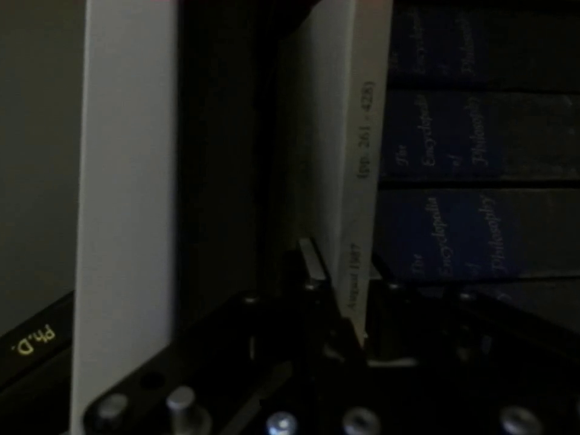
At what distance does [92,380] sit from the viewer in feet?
0.35

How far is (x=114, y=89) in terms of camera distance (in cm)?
11.0

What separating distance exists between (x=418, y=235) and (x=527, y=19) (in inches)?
5.48

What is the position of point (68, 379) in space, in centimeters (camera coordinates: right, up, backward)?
(-9.0, -6.6, -17.3)

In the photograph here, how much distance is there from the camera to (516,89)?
0.24 meters

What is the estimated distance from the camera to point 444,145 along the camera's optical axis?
21.8 cm

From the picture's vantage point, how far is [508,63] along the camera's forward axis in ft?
0.79

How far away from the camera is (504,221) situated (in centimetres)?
22.4

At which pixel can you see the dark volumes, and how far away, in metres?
[541, 136], 0.235 metres

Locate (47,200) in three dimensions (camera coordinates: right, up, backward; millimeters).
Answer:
(-216, 15, -379)

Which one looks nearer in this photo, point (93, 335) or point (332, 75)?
point (93, 335)

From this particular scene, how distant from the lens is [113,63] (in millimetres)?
111

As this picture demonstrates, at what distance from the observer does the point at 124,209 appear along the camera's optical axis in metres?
0.11

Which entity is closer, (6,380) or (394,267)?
(6,380)

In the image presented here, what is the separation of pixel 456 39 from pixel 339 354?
0.20 m

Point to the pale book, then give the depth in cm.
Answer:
[365,157], 12.7 cm

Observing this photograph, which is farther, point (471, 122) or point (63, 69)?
point (63, 69)

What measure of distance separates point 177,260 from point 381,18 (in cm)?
8.4
